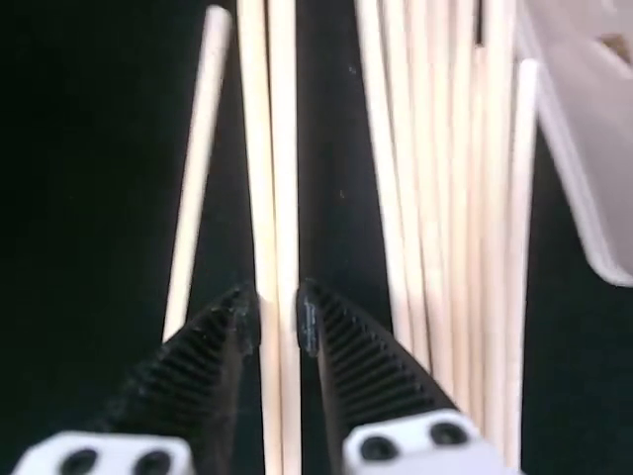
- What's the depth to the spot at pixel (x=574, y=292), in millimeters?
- Approx. 154 mm.
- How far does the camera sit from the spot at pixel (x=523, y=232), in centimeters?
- Approx. 13.9 cm.
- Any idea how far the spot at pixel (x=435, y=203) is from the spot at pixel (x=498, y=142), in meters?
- Approx. 0.024 m.
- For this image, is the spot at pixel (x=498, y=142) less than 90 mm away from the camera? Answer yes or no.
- No.
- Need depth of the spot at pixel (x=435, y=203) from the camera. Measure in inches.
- Approx. 5.3 in.
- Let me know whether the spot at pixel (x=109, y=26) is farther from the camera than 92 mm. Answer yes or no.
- Yes.
